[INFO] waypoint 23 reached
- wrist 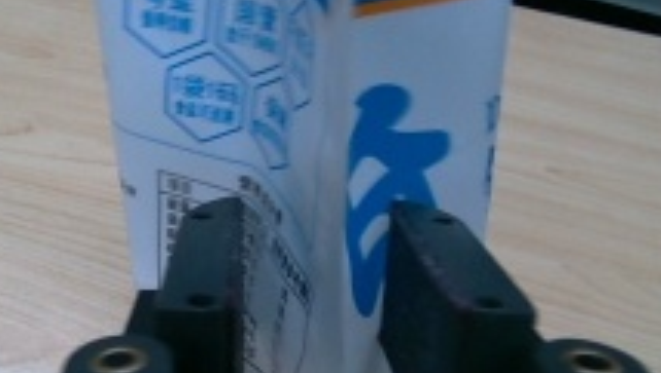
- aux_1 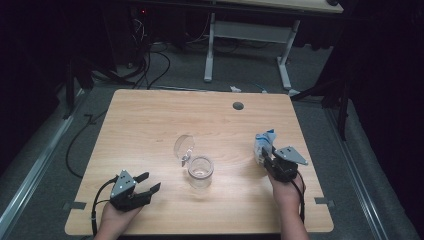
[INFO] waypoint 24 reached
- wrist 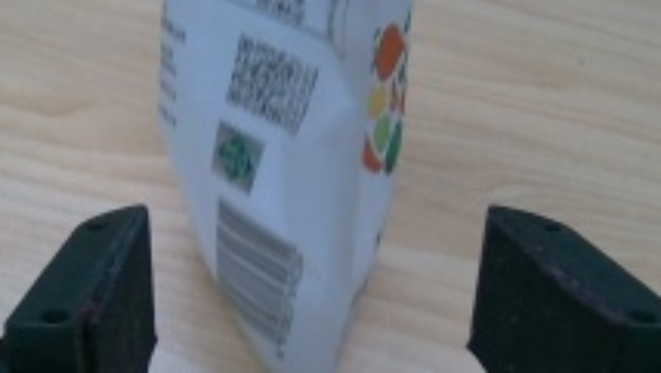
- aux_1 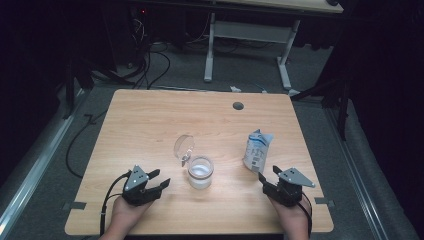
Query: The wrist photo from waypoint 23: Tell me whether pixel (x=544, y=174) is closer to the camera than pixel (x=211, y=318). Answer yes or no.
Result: No.
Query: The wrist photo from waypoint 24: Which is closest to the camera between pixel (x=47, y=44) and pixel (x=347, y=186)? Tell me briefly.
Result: That would be pixel (x=347, y=186).
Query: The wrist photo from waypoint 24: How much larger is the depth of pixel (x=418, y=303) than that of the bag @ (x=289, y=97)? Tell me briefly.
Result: Pixel (x=418, y=303) is 2.5 inches farther back.
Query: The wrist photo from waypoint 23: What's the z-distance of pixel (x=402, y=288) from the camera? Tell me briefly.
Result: Approximately 3.5 inches.
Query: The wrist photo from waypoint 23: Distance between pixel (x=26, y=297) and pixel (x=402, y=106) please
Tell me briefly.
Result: Looks like 6.7 inches.
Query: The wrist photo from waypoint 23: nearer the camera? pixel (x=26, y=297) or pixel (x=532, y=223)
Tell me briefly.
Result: Pixel (x=26, y=297) is nearer.
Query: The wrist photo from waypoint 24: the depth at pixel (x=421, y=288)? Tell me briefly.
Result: 8.1 inches or so.
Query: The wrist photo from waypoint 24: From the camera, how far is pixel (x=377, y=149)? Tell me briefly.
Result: It's about 5.7 inches away.
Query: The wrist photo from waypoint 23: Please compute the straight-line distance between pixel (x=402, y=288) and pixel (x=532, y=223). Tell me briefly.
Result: It comes to 8.2 inches.
